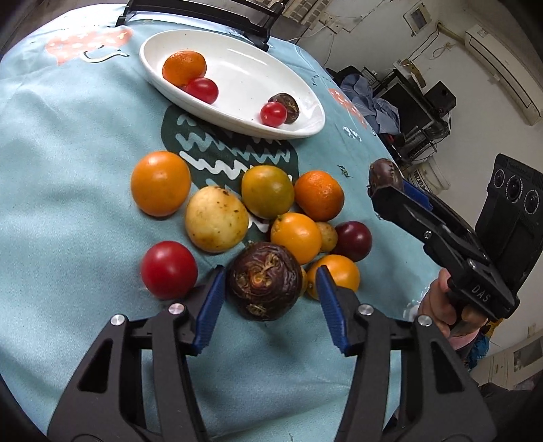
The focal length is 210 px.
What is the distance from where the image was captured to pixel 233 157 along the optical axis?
170 millimetres

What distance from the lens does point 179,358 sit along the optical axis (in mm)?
50

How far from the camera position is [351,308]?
0.08m

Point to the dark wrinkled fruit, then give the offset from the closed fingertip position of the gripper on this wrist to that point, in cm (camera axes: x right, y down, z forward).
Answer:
(264, 281), offset (-0.4, -0.1, -2.6)

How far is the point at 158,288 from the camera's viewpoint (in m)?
0.08

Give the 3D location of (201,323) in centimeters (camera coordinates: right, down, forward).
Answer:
(-2.7, 4.2, 7.0)

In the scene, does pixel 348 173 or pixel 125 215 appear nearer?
pixel 125 215

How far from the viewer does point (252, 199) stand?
0.14m

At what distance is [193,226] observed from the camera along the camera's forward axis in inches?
4.15

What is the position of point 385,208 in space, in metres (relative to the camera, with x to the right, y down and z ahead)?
(0.067, -0.004, 0.110)

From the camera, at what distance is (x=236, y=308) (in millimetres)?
117

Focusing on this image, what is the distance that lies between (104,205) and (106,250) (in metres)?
0.03

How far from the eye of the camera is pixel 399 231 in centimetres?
28.8

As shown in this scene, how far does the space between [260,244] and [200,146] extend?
9.7 centimetres

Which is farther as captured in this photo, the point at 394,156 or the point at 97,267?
the point at 394,156

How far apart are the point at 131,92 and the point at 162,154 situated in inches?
4.55

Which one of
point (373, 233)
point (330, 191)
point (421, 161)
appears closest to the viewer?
point (330, 191)

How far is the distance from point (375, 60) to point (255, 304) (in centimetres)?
174.4
